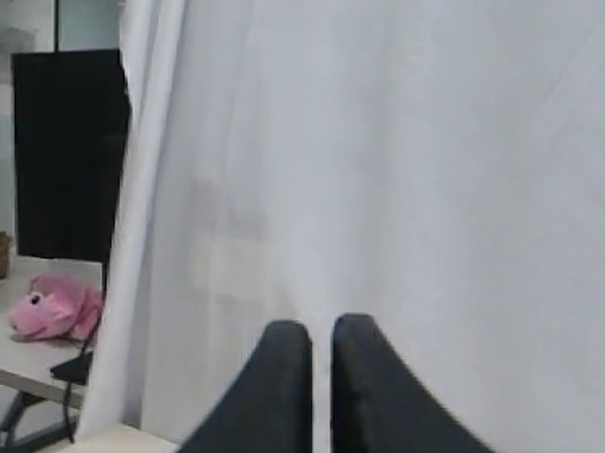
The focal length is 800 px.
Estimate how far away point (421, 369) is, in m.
0.867
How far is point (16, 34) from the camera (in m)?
5.461
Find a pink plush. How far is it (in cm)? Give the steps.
Position in the image: (59, 306)
Endpoints: (55, 274), (55, 337)
Apparent size = 337 − 274 = 63 px
Real size ≈ 11.3 cm
Distance from the camera = focal length × real size / apparent size = 800 × 11.3 / 63 = 143.5 cm
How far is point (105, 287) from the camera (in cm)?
109.4
